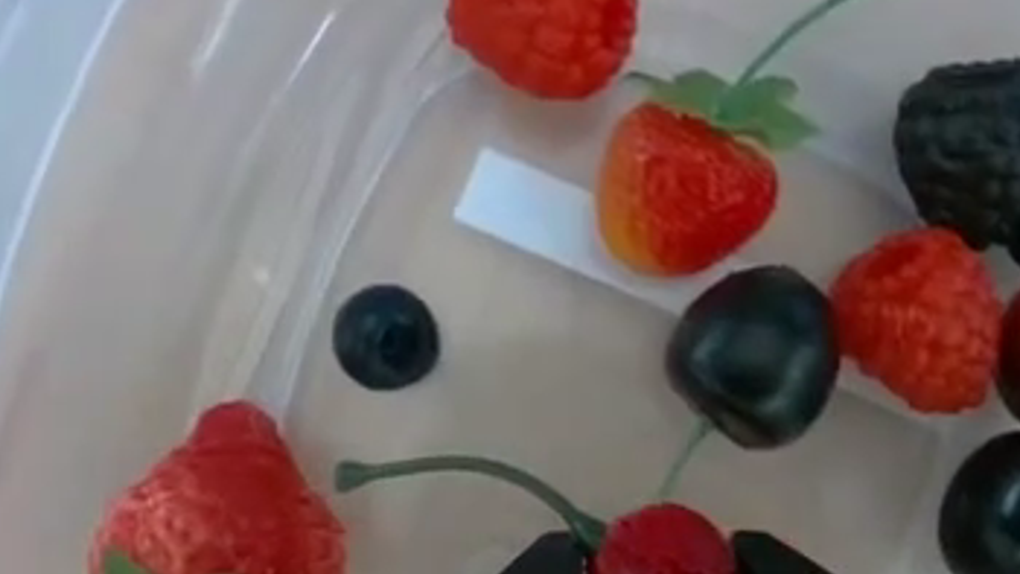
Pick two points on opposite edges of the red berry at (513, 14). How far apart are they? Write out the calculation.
True size ≈ 2.8 cm
Edges: (447, 14), (636, 14)
Size in pixels = 636 - 447 = 189 px
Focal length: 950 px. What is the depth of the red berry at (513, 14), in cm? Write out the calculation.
Distance = focal length * true size / size in pixels = 950 * 2.8 / 189 = 14.1 cm
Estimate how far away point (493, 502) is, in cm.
14.9
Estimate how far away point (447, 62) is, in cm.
14.9
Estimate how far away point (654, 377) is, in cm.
15.0
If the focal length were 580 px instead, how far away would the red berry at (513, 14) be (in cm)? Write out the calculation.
Distance = focal length * true size / size in pixels = 580 * 2.8 / 189 = 8.6 cm
